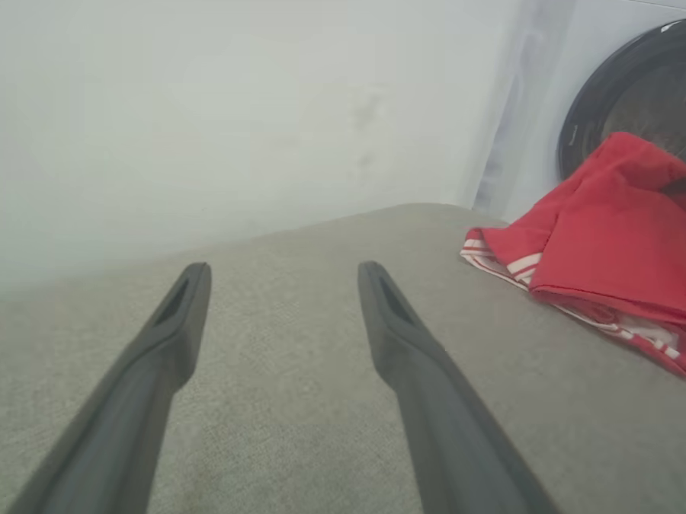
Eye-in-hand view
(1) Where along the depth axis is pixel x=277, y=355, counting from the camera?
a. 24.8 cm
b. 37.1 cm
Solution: a. 24.8 cm
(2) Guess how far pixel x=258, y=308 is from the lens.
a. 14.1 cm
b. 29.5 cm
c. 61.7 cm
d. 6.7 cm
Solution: b. 29.5 cm
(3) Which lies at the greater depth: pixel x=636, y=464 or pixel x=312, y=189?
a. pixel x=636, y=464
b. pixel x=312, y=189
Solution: b. pixel x=312, y=189
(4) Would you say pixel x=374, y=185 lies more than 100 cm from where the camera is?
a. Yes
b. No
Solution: b. No
